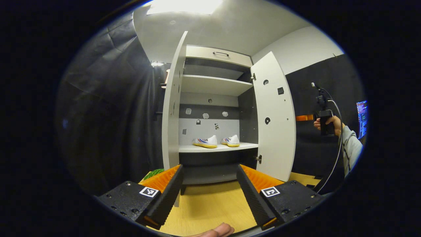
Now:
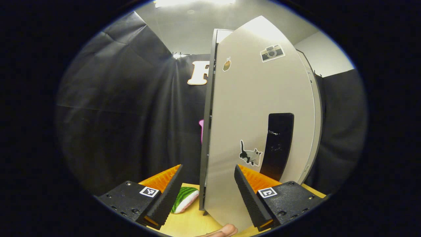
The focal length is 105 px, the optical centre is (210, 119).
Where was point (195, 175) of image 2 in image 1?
hidden
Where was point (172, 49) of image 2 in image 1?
[151, 58]
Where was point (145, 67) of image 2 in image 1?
[131, 72]
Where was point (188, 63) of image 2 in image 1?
[163, 71]
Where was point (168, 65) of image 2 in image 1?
[146, 72]
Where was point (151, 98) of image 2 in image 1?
[133, 98]
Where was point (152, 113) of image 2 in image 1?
[133, 110]
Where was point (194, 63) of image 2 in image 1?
[167, 71]
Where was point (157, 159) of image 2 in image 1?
[136, 152]
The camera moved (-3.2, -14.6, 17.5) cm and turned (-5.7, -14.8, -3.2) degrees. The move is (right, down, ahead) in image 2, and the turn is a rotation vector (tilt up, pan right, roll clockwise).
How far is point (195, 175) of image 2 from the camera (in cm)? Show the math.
In image 1: hidden, so can't triangulate
Depth by eye ≈ 81.8 cm
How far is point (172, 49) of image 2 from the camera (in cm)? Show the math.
In image 1: (151, 58)
Lens distortion: too large to triangulate
Depth by eye ≈ 83.0 cm
